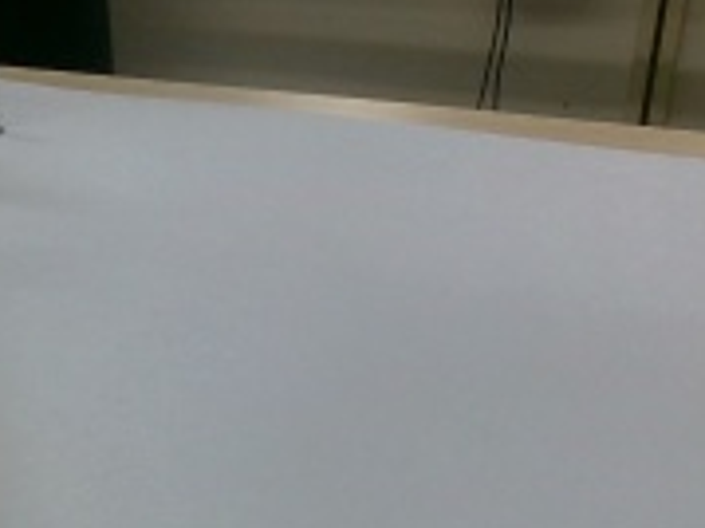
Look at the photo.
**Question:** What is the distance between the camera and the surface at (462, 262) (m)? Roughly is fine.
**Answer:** Its depth is about 0.33 meters.

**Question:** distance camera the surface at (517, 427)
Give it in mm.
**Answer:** Around 243 millimeters.

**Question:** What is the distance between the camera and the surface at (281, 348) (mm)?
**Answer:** The camera is 279 millimeters from the surface at (281, 348).

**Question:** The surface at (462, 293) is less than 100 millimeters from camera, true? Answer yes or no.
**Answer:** no

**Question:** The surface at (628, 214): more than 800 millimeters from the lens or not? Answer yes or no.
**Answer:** no

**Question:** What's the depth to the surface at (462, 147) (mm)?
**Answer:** Close to 442 millimeters.

